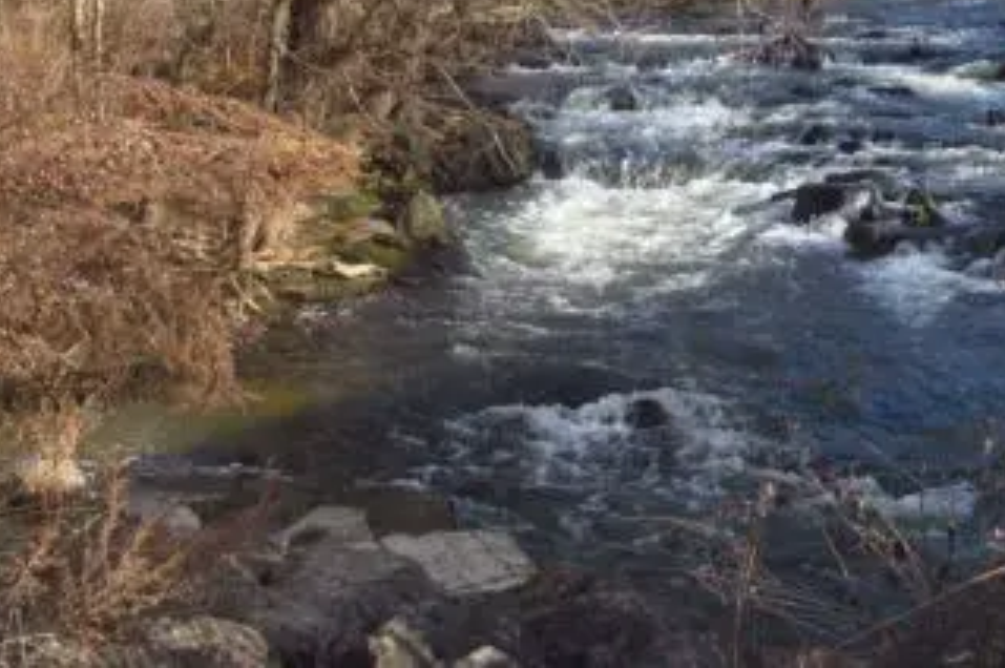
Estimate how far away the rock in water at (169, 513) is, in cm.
744.9
